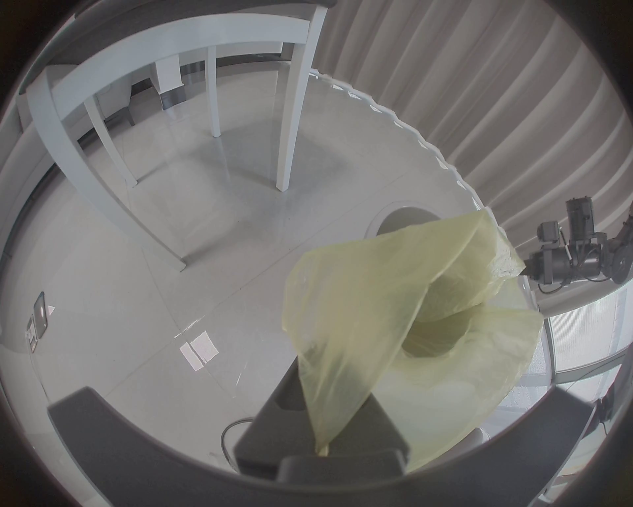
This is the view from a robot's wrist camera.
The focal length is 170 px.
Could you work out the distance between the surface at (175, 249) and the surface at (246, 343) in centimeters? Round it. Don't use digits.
twenty-seven centimetres
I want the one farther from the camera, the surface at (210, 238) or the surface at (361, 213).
the surface at (361, 213)
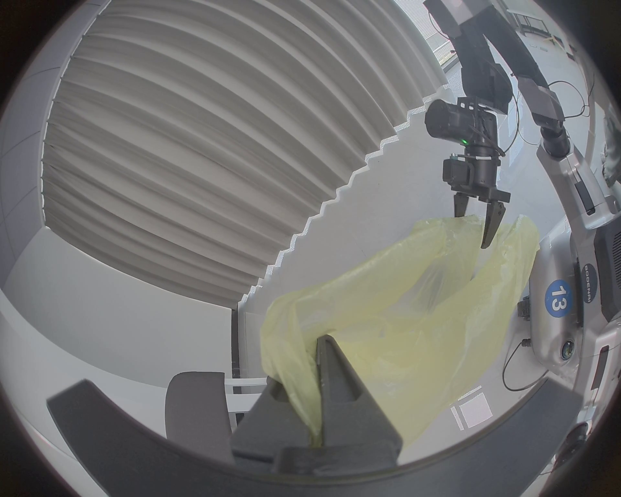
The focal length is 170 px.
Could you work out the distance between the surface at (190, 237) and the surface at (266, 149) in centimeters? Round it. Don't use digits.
one hundred one centimetres
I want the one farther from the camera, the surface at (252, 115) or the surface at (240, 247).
the surface at (240, 247)
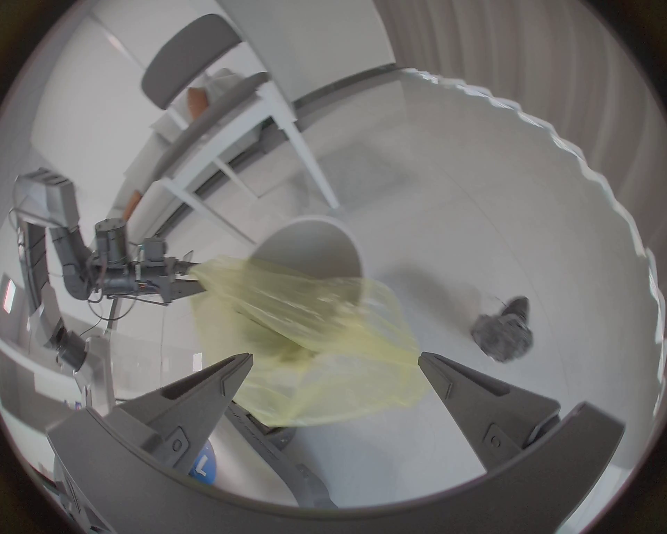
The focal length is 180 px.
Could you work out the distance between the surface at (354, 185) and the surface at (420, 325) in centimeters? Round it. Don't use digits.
fifty-one centimetres
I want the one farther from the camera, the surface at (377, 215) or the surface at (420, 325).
the surface at (377, 215)
